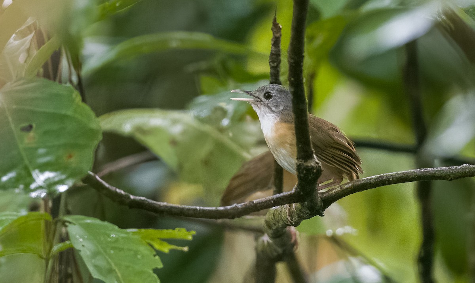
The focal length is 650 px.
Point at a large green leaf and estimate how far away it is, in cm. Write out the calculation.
Position in the image: (164, 45)
Edges: (86, 62), (249, 48)
Size in the image = sqrt((249 - 86)^2 + (62 - 48)^2) = 164 px
Actual size ≈ 17.4 cm
Distance = focal length * actual size / size in the image = 650 * 17.4 / 164 = 69.0 cm
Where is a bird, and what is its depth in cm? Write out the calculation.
Position in the image: (285, 138)
Edges: (232, 90), (358, 178)
Size in the image = sqrt((358 - 232)^2 + (178 - 90)^2) = 154 px
Actual size ≈ 11.5 cm
Distance = focal length * actual size / size in the image = 650 * 11.5 / 154 = 48.5 cm
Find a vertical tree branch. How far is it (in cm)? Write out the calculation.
Position in the image: (276, 81)
Edges: (276, 8), (277, 193)
Size in the image = sqrt((277 - 276)^2 + (193 - 8)^2) = 185 px
Actual size ≈ 13.7 cm
Distance = focal length * actual size / size in the image = 650 * 13.7 / 185 = 48.1 cm
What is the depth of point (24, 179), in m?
0.399
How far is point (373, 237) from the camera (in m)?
0.861
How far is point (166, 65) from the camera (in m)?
0.960
